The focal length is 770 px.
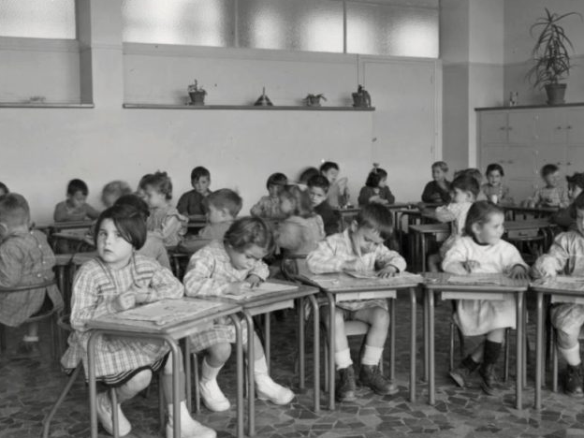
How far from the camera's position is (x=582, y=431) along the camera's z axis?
3.62 m

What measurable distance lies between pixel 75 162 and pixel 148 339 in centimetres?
589

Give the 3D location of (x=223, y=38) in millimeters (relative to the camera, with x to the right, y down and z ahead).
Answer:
(-872, -2285, 9675)

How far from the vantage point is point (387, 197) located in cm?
862

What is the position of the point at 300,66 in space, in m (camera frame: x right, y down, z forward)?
(0.12, -2.03, 10.17)

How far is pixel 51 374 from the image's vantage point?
4.60m

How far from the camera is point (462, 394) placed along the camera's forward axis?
4.18m

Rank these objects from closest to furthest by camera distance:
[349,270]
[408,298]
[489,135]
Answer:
[349,270] < [408,298] < [489,135]

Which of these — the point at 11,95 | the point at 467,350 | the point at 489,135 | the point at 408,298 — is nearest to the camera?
the point at 467,350

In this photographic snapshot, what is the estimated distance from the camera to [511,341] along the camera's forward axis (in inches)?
204

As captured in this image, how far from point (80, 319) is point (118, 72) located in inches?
223

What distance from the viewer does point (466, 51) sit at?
11.0 metres

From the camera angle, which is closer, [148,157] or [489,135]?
[148,157]

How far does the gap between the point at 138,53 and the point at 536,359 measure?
6.54 meters

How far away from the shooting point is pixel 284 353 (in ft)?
16.5

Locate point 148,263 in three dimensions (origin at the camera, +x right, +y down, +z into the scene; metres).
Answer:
(-0.69, 0.21, 3.73)

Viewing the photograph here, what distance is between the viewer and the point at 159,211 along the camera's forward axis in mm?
6077

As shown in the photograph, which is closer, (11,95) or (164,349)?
(164,349)

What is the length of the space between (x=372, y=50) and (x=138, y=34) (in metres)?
3.44

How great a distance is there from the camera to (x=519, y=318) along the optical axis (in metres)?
3.88

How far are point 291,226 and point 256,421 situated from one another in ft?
5.64

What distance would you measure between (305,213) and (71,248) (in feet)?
8.51

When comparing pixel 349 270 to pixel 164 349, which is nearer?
pixel 164 349
